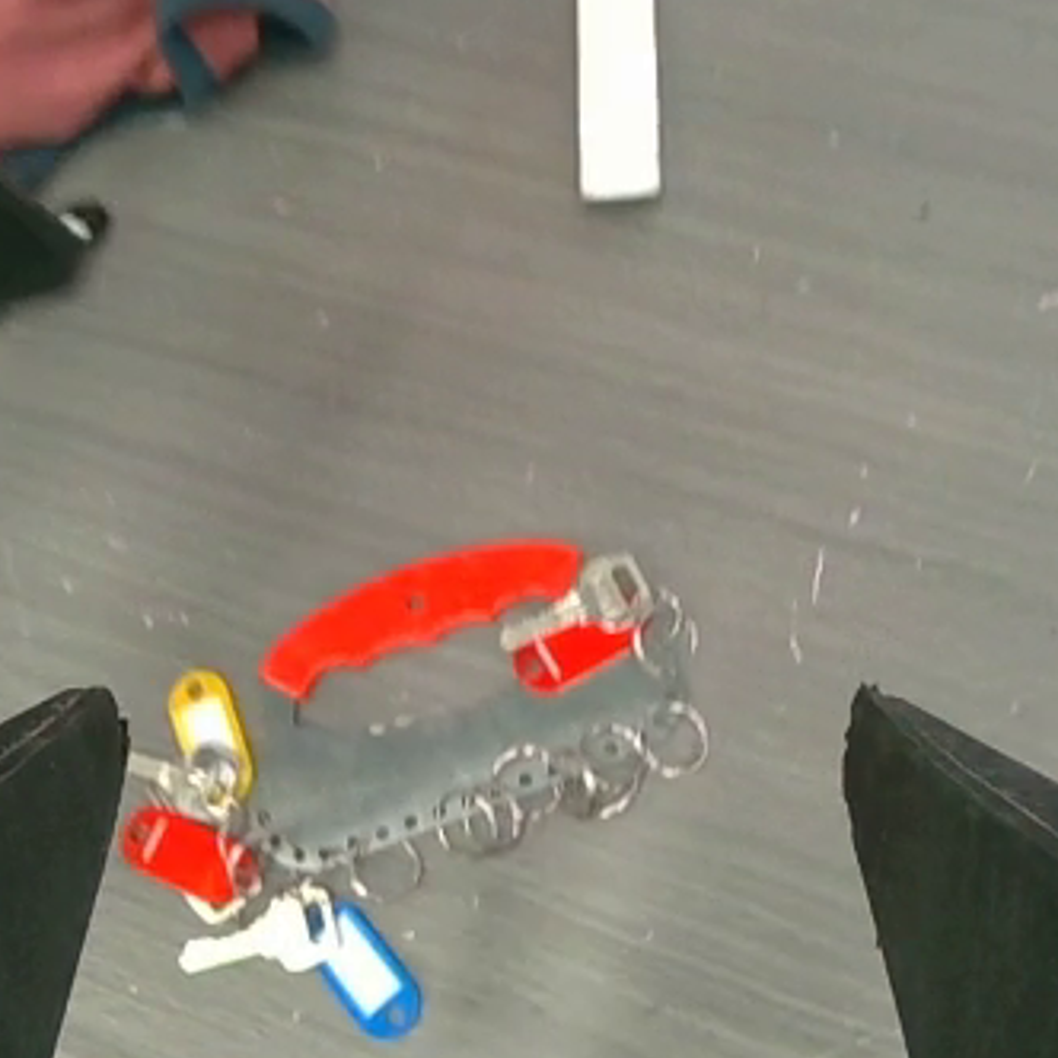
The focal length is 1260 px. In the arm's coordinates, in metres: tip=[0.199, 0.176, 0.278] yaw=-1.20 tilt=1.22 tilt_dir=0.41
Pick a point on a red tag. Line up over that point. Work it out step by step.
Red tag: pixel (183, 852)
Going straight down, the gripper lands at: (589, 907)
Error right in the image ≈ -0.133 m
Error up in the image ≈ 0.019 m
Image right, in the arm's axes = (cos(yaw), sin(yaw)) = (cos(-1.20), sin(-1.20)) = (0.362, -0.932)
Image up, in the arm's axes = (-sin(yaw), cos(yaw)) = (0.932, 0.362)
Move = error right × image right + error up × image up = -0.133 × (0.362, -0.932) + 0.019 × (0.932, 0.362) = (-0.030, 0.131) m
Goal = tip + move = (0.199, 0.176) + (-0.030, 0.131) = (0.169, 0.307) m
Distance to move = √((-0.030)² + 0.131²) = 0.134 m
Lined up before the move (within 0.02 m)? 0.134 ≥ 0.02, so no
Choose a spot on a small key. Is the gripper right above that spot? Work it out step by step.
Small key: pixel (291, 938)
Going straight down, the gripper lands at: (589, 907)
Error right in the image ≈ -0.096 m
Error up in the image ≈ -0.009 m
Image right, in the arm's axes = (cos(yaw), sin(yaw)) = (cos(-1.20), sin(-1.20)) = (0.362, -0.932)
Image up, in the arm's axes = (-sin(yaw), cos(yaw)) = (0.932, 0.362)
Move = error right × image right + error up × image up = -0.096 × (0.362, -0.932) + (-0.009) × (0.932, 0.362) = (-0.043, 0.086) m
Goal = tip + move = (0.199, 0.176) + (-0.043, 0.086) = (0.156, 0.262) m
Distance to move = √((-0.043)² + 0.086²) = 0.096 m
Lined up (within 0.02 m)? 0.096 ≥ 0.02, so no
